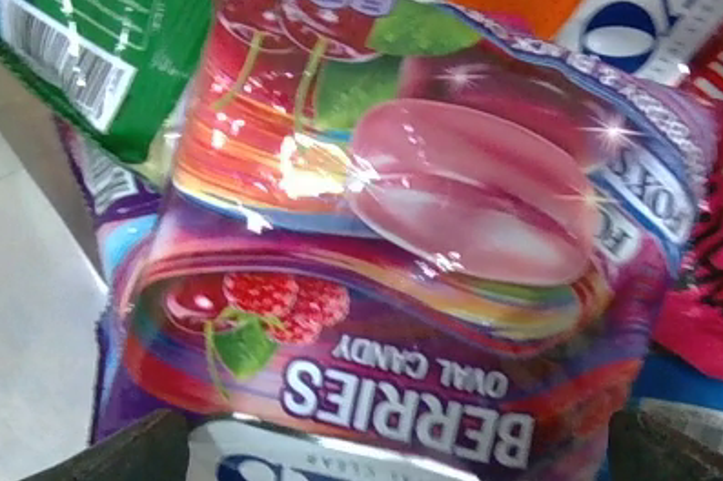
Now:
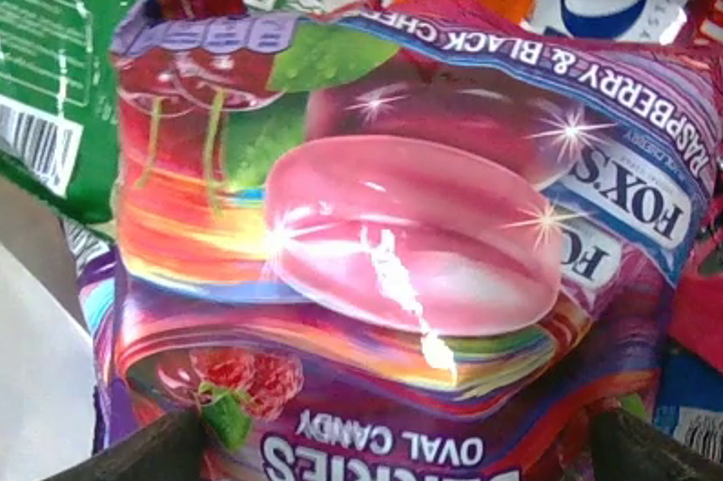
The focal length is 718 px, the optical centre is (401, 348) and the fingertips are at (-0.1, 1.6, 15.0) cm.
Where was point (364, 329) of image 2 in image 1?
[422, 266]
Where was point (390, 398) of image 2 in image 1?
[434, 327]
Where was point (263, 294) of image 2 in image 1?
[325, 226]
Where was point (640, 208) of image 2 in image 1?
[655, 205]
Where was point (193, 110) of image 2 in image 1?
[293, 50]
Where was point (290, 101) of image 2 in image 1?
[385, 61]
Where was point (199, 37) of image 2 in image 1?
out of view
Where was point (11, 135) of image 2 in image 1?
[61, 64]
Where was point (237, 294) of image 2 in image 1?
[298, 223]
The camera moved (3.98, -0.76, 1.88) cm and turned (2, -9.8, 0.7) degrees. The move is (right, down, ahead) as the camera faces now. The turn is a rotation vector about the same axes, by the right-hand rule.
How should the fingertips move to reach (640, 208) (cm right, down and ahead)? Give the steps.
Same point in image 1: (655, 205)
Lens distortion: small
With the camera's turn undone = (655, 205) rotated by (-2, 9.8, -0.7) degrees = (799, 216)
Disparity in x = 799 − 640 = 159 px
Pixels from centre = 799 − 401 = 398 px
Depth = (focal length × move right − pixels from centre × move ahead) ÷ disparity = (718 × 3.98 − 398 × 1.88) ÷ 159 = (2857.64 − 748.24) ÷ 159 = 2109.4 ÷ 159 = 13.3 cm
Right of the camera = (x − centre x) × depth ÷ focal length = (640 − 401) × 13.3 ÷ 718 = 4.4 cm
Down from the camera = (y − centre y) × depth ÷ focal length = (208 − 348) × 13.3 ÷ 718 = -2.6 cm
From the fingertips = (right, down, depth) − fingertips = (4.4, -2.6, 13.3) − (-0.1, 1.6, 15.0) = (4.5, -4.2, -1.7) cm
Would the fingertips close on that exact spot? no
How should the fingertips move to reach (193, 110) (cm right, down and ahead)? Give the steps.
Same point in image 1: (293, 50)
Lens distortion: small
With the camera's turn undone = (293, 50) rotated by (-2, 9.8, -0.7) degrees = (414, 83)
Disparity in x = 414 − 193 = 221 px
Pixels from centre = 414 − 401 = 13 px
Depth = (focal length × move right − pixels from centre × move ahead) ÷ disparity = (718 × 3.98 − 13 × 1.88) ÷ 221 = (2857.64 − 24.44) ÷ 221 = 2833.2 ÷ 221 = 12.8 cm
Right of the camera = (x − centre x) × depth ÷ focal length = (193 − 401) × 12.8 ÷ 718 = -3.7 cm
Down from the camera = (y − centre y) × depth ÷ focal length = (110 − 348) × 12.8 ÷ 718 = -4.2 cm
From the fingertips = (right, down, depth) − fingertips = (-3.7, -4.2, 12.8) − (-0.1, 1.6, 15.0) = (-3.6, -5.8, -2.2) cm
Would the fingertips close on that exact spot? no
